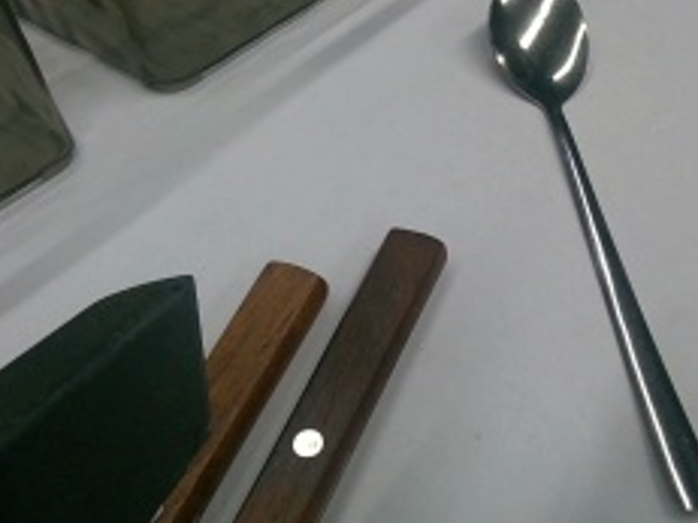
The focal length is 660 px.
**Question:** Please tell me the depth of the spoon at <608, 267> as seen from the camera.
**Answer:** 6.6 in.

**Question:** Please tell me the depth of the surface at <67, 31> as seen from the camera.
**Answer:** 9.2 in.

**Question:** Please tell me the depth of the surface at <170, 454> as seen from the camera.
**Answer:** 3.4 in.

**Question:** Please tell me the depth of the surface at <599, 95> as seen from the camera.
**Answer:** 8.4 in.

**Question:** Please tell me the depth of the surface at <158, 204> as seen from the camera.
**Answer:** 7.6 in.

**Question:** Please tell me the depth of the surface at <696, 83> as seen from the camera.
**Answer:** 8.5 in.

